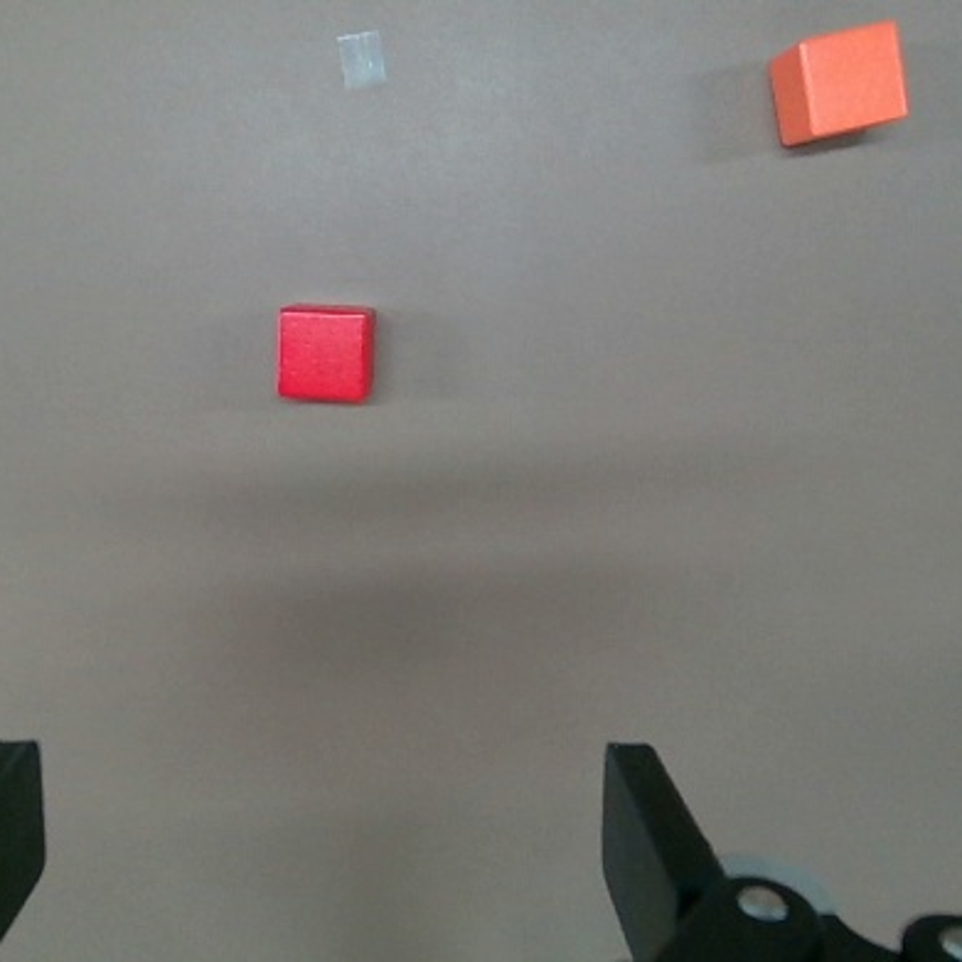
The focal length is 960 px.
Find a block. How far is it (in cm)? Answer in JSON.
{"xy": [835, 79], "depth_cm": 48.8}
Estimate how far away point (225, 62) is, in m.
0.547
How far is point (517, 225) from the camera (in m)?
0.552
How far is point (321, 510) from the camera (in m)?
0.583
